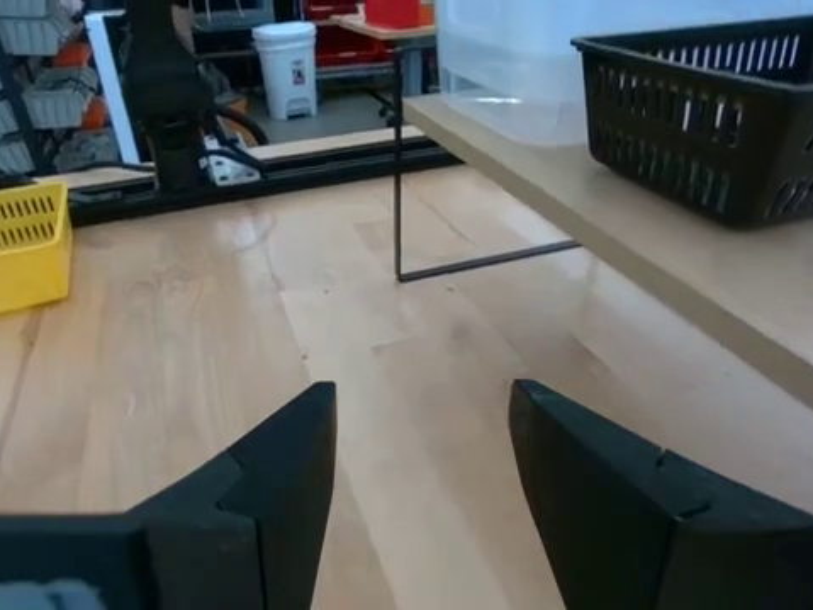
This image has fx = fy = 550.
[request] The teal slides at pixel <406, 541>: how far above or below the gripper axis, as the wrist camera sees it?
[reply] I can't spot any teal slides.
[request] whats the distance to the black basket from the gripper fingers
[reply] 15 centimeters
